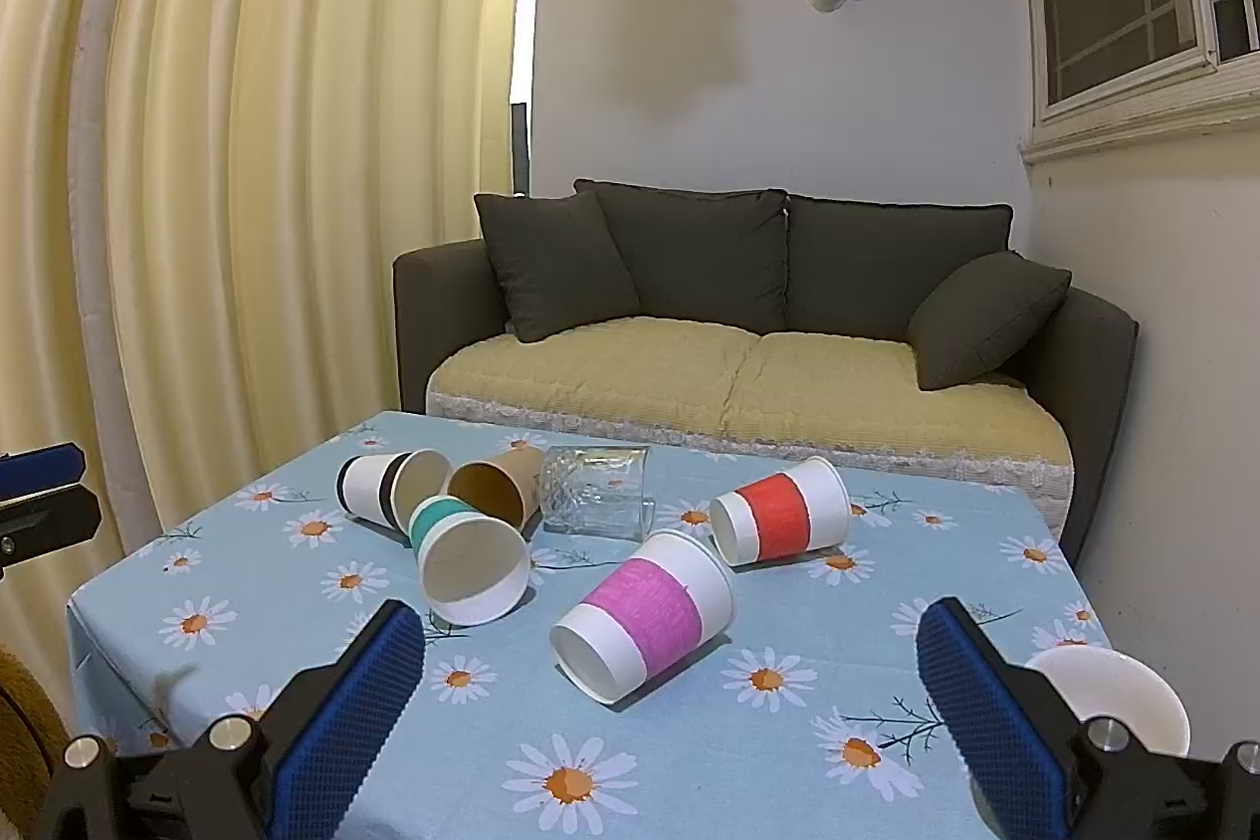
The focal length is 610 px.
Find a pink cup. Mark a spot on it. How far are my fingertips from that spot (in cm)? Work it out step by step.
Where the fingertips would meet: pixel (671, 607), depth ≈ 12.9 cm
Pink cup: pixel (649, 615), depth ≈ 31.7 cm
Ahead = object depth - fingertip depth = 31.7 - 12.9 = 18.8 cm
Right of the fingertips ≈ -1.0 cm
Down from the fingertips ≈ 5.8 cm
Straight-line distance = √(ahead² + right² + down²) = √(18.8² + (-1.0)² + 5.8²) = 19.7 cm
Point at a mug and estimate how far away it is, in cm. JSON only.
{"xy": [1112, 700], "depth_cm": 22.2}
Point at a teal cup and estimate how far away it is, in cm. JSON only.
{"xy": [472, 560], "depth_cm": 37.3}
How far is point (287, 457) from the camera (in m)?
1.079
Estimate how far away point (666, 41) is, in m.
1.421
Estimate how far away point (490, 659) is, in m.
0.348
